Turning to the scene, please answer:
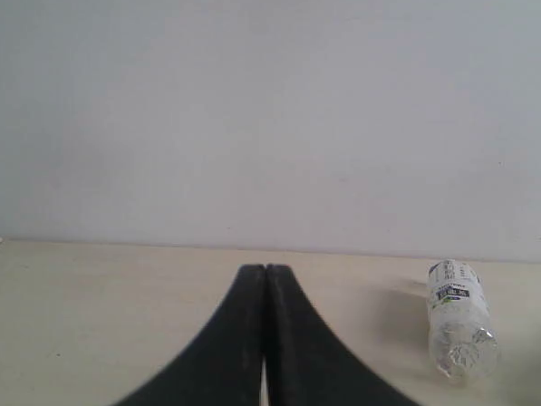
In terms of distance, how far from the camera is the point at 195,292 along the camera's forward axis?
59.5 cm

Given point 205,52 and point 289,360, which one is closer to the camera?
point 289,360

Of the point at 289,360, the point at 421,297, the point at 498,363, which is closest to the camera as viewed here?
the point at 289,360

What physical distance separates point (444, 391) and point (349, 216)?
0.955 ft

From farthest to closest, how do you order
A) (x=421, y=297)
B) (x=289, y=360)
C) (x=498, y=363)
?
(x=421, y=297)
(x=498, y=363)
(x=289, y=360)

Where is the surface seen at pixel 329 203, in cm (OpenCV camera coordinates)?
(8.9, 0.1, 67.9)

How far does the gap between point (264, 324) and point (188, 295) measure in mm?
508

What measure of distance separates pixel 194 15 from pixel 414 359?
0.479 m

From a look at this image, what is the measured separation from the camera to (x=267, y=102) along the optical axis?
1.992ft

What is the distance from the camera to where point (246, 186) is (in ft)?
2.191

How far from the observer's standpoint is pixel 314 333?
8.4cm

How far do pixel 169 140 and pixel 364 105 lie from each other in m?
0.279

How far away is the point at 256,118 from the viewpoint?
618 mm

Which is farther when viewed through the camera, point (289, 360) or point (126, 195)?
point (126, 195)

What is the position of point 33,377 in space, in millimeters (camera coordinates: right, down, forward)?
(-229, 167, 441)

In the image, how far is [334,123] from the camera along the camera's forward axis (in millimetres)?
620

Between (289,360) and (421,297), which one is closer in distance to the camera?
(289,360)

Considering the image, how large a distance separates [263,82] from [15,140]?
370mm

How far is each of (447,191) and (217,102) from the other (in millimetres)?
359

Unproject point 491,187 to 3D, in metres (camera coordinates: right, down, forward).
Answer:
(0.322, -0.024, 0.659)

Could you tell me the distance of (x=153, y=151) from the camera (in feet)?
2.117

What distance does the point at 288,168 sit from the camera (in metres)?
0.652

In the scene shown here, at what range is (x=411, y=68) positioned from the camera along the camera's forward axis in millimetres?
583
